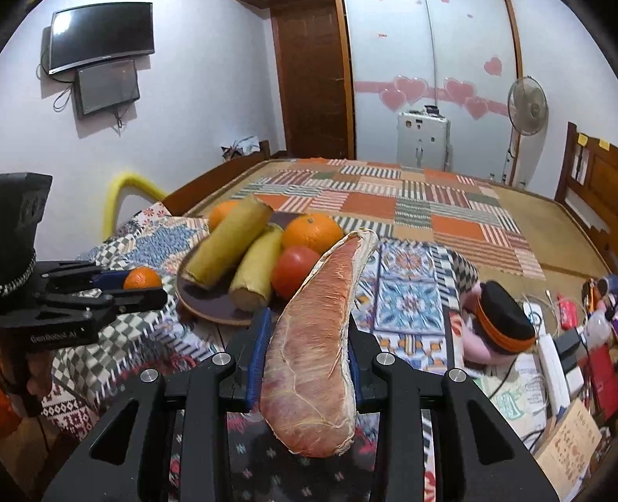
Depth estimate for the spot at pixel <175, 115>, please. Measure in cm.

131.1 cm, roughly.

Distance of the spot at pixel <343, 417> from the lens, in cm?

The spot at pixel <343, 417> sits about 6.1 cm away.

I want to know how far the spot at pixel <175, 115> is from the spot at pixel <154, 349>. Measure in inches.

Roughly 67.9 in.

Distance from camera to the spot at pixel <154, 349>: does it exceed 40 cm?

No.

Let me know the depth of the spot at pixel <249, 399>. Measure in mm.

The spot at pixel <249, 399> sits about 63 mm away.

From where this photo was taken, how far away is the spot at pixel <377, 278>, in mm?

I'd say 249 mm.

